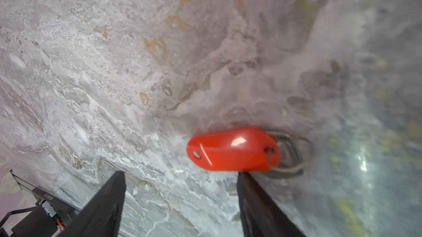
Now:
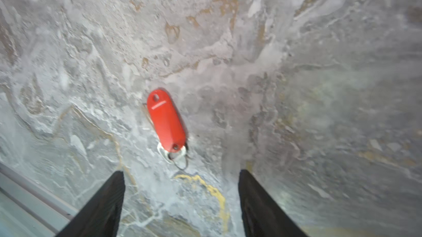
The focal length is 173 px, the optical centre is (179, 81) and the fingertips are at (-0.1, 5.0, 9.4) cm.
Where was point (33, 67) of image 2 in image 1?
[56, 128]
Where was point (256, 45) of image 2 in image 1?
[298, 19]
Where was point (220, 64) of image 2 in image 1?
[243, 72]
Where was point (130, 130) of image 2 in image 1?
[164, 174]
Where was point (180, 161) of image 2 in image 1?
[235, 204]
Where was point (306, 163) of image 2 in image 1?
out of view
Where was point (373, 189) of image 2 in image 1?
out of view
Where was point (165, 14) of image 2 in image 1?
[138, 29]
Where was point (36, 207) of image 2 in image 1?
out of view
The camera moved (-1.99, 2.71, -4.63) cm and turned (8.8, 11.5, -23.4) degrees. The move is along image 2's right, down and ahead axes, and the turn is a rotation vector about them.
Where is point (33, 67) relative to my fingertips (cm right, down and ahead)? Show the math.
Match in image 1: (56, 128)
Lens distortion: small
Corrected for the turn = (56, 128) rotated by (-8.8, -11.5, 23.4) degrees = (-29, 95)
Parallax in x = -29 - 33 = -62 px
Pixels from centre = -29 - 179 = -208 px
Depth = (focal length * move right - pixels from centre * move ahead) / parallax = (173 * (-1.99) - (-208) * (-4.63)) / (-62) = (-344.27 - 963.04) / (-62) = -1307.31 / (-62) = 21.1 cm
Right of the camera = (x - centre x) * depth / focal length = (33 - 179) * 21.1 / 173 = -17.8 cm
Down from the camera = (y - centre y) * depth / focal length = (67 - 81) * 21.1 / 173 = -1.7 cm
Offset = (right, down, depth) - fingertips = (-17.8, -1.7, 21.1) - (-0.1, 5.0, 9.4) = (-17.7, -6.7, 11.7) cm
Would the fingertips close on that exact spot? no
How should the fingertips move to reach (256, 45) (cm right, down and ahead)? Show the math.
Match in image 1: (298, 19)
Lens distortion: small
Corrected for the turn = (298, 19) rotated by (-8.8, -11.5, 23.4) degrees = (259, 91)
Parallax in y = 91 - 45 = 46 px
Pixels from centre = 91 - 81 = 10 px
Depth = (focal length * move down - pixels from centre * move ahead) / parallax = (173 * 2.71 - 10 * (-4.63)) / 46 = (468.83 - (-46.3)) / 46 = 515.13 / 46 = 11.2 cm
Right of the camera = (x - centre x) * depth / focal length = (256 - 179) * 11.2 / 173 = 5.0 cm
Down from the camera = (y - centre y) * depth / focal length = (45 - 81) * 11.2 / 173 = -2.3 cm
Offset = (right, down, depth) - fingertips = (5.0, -2.3, 11.2) - (-0.1, 5.0, 9.4) = (5.1, -7.3, 1.8) cm
Would the fingertips close on that exact spot? no
